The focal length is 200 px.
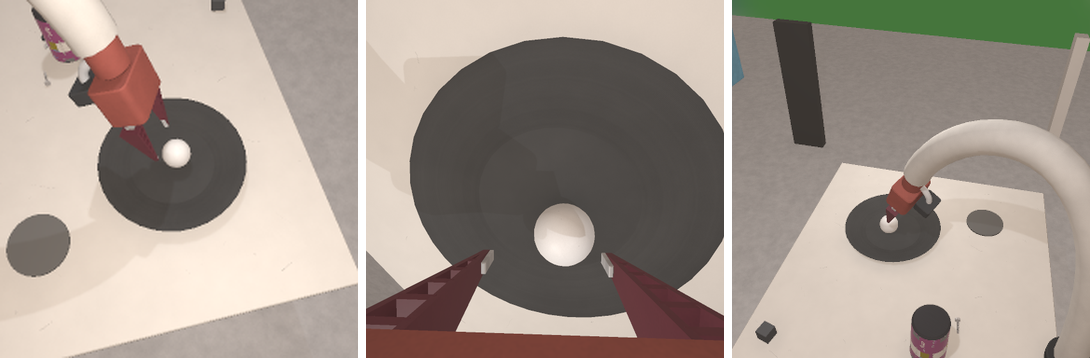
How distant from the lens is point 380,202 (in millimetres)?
222

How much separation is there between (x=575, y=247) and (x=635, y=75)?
4.49 inches

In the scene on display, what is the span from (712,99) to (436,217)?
23.9 cm

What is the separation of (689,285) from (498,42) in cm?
27.4

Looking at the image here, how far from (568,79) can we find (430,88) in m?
0.110

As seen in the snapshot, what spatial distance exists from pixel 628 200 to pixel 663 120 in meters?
0.069

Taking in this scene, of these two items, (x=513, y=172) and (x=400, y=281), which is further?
(x=400, y=281)

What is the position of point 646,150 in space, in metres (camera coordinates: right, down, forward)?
(0.073, -0.020, 0.146)

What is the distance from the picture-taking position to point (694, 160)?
0.136 metres

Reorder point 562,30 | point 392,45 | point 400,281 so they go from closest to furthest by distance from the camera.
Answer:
point 562,30
point 392,45
point 400,281

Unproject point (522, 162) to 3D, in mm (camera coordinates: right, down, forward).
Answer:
(-19, -14, 170)

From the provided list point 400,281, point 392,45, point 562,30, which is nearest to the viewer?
point 562,30

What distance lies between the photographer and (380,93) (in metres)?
0.168

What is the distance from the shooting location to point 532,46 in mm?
117

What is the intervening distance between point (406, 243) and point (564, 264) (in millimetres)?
203

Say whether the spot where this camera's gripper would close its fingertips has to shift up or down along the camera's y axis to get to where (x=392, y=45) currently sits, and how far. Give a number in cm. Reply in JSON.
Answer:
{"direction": "up", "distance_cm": 14.3}

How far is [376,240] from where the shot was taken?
252mm

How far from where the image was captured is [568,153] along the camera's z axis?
16.1 cm

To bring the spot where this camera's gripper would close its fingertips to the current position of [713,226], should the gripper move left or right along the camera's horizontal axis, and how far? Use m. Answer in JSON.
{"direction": "right", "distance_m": 0.123}

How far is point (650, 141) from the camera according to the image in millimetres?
141

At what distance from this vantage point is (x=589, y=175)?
16.6 cm

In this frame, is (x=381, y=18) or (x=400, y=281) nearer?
(x=381, y=18)

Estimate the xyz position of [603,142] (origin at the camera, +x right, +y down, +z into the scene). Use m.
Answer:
(0.044, -0.027, 0.153)

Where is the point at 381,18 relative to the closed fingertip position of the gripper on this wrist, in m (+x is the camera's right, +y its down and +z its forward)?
(-0.117, -0.158, 0.026)

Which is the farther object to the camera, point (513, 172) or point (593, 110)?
point (513, 172)

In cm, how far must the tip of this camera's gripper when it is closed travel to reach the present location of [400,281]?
27.8

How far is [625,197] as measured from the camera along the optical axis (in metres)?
0.169
